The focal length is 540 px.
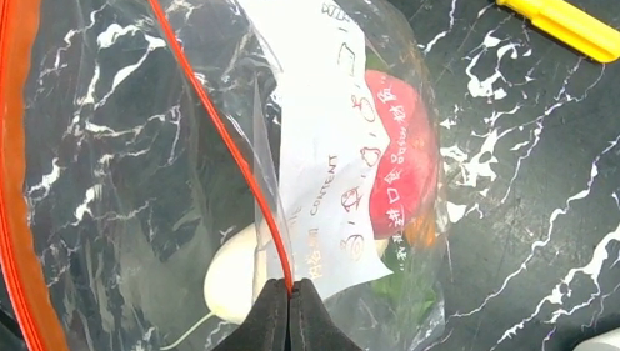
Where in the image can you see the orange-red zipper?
(14, 168)

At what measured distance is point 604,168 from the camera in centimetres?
35.1

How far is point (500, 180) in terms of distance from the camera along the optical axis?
0.357m

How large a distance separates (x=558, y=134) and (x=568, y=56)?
0.049 metres

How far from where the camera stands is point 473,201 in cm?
35.9

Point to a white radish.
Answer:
(230, 281)

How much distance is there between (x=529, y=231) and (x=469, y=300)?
0.195 ft

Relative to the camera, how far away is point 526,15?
34.9 centimetres

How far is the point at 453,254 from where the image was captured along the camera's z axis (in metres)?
0.360

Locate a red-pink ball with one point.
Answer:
[406, 154]

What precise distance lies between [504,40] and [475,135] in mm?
63

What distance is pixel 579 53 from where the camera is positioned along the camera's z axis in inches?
13.93

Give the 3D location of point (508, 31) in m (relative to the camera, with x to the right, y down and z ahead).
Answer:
(0.127, -0.091, 0.358)

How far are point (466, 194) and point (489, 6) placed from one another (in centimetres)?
12.1

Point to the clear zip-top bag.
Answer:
(140,179)

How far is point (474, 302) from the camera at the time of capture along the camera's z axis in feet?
1.174

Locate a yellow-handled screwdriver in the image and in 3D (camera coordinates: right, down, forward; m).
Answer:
(559, 18), at (0.151, -0.095, 0.341)

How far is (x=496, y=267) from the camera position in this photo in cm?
35.7

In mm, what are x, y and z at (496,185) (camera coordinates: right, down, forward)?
(122, 7, 358)
